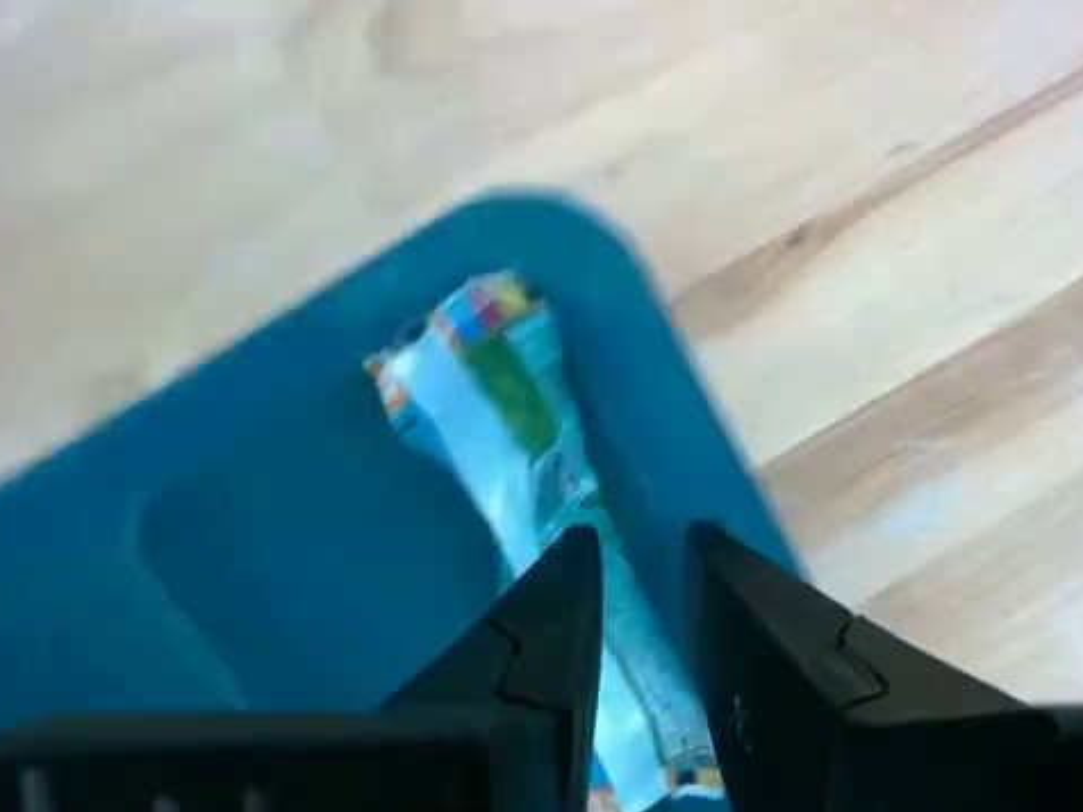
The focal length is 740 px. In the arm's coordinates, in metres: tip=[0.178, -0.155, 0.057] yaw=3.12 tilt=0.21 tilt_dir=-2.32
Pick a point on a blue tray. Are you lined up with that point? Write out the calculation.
Blue tray: pixel (230, 560)
Spot straight below the gripper: (570, 443)
Gap right in the picture ≈ -0.079 m
Gap up in the picture ≈ -0.025 m
Picture right, in the arm's axes = (cos(yaw), sin(yaw)) = (cos(3.12), sin(3.12)) = (-1.000, 0.022)
Picture up, in the arm's axes = (-sin(yaw), cos(yaw)) = (-0.022, -1.000)
Move = gap right * picture right + gap up * picture up = -0.079 * (-1.000, 0.022) + (-0.025) * (-0.022, -1.000) = (0.080, 0.023) m
New position = tip + move = (0.178, -0.155) + (0.080, 0.023) = (0.258, -0.132) m
Length of the move = sqrt(0.080^2 + 0.023^2) = 0.083 m
Lined up (within 0.02 m)? 0.083 >= 0.02, so no
